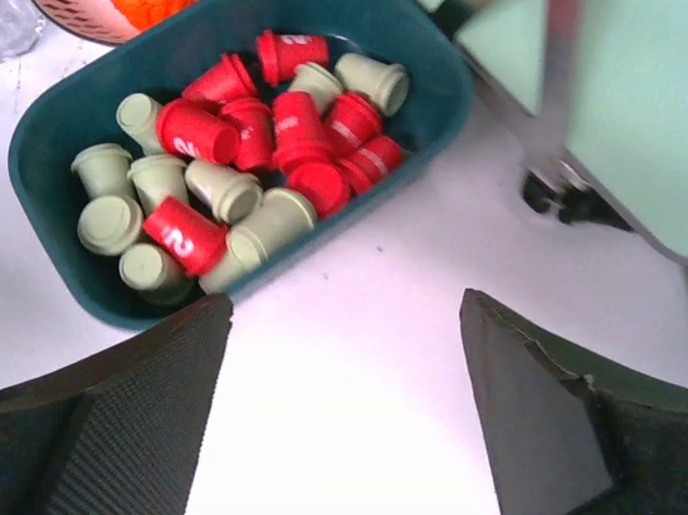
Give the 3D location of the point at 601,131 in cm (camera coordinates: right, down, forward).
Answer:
(13.5, -6.6, 25.5)

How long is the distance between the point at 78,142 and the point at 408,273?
0.219 m

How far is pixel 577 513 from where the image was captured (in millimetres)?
75

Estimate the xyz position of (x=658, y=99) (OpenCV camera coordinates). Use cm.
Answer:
(15.0, -7.5, 23.2)

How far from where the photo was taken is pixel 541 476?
0.089m

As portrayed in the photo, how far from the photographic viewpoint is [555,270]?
1.004ft

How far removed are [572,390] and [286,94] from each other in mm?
266

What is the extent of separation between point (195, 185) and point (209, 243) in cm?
4.5

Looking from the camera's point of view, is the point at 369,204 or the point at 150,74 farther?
the point at 150,74

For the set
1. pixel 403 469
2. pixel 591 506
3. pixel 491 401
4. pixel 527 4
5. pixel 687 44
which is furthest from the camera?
pixel 403 469

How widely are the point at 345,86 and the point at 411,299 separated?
0.146 m

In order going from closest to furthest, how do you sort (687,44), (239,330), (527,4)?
(687,44) < (527,4) < (239,330)

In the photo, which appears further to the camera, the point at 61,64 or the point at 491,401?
the point at 61,64

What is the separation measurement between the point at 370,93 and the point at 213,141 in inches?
4.04

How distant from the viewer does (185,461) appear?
114 millimetres

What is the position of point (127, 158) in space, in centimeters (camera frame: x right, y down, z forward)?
(-13.9, -6.3, 31.4)

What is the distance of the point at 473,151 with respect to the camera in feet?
1.078

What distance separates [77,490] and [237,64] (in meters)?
0.291

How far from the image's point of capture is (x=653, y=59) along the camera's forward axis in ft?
0.744

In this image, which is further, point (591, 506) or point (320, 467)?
point (320, 467)

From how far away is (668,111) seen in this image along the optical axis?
0.756 ft

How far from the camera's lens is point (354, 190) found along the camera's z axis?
0.289 meters

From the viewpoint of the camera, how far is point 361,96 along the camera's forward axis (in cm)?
31.4
